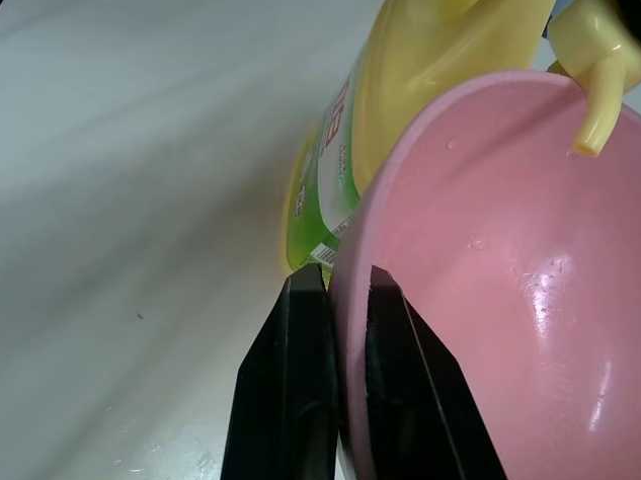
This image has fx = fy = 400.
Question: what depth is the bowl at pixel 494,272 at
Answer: From where the picture was taken, the bowl at pixel 494,272 is about 14.2 cm away.

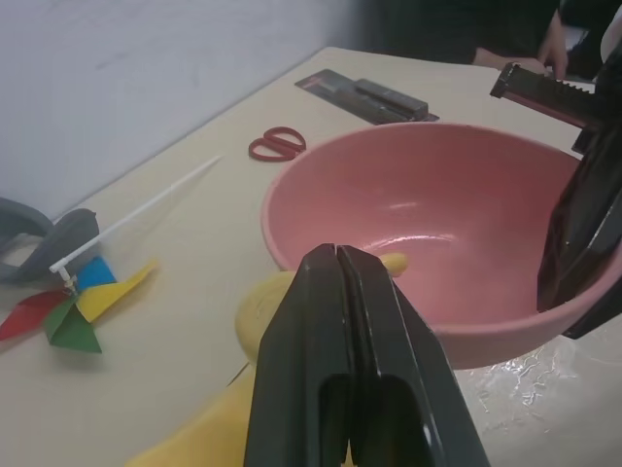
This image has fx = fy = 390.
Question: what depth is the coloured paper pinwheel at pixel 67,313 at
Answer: From where the picture was taken, the coloured paper pinwheel at pixel 67,313 is about 40.1 cm away.

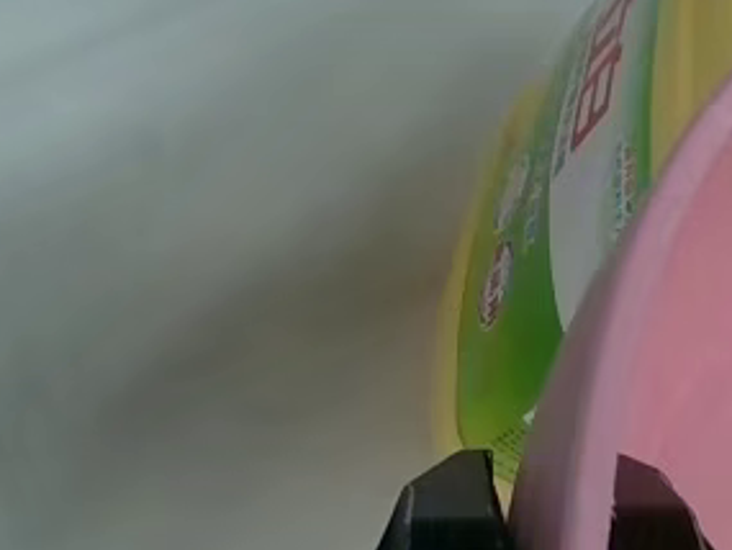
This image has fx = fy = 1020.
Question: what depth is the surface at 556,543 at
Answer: From where the picture was taken, the surface at 556,543 is about 6.6 cm away.

